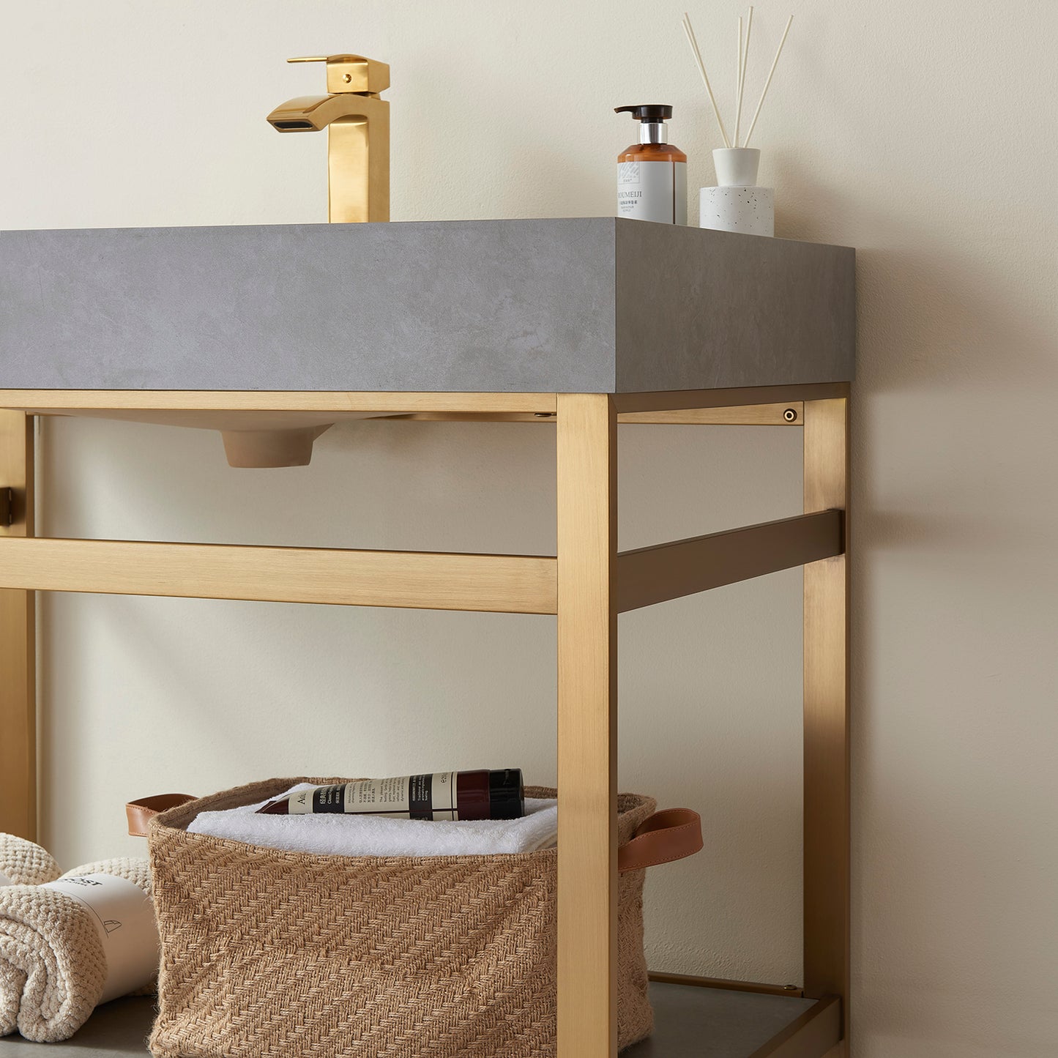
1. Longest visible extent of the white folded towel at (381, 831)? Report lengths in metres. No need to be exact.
Approx. 0.3 metres.
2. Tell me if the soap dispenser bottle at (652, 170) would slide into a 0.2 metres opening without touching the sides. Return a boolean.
True
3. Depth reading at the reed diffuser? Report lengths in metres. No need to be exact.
Approx. 2.3 metres.
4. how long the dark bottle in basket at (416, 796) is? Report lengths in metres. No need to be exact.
Approx. 0.3 metres.
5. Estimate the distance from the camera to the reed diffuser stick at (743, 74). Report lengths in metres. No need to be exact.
Approx. 2.4 metres.
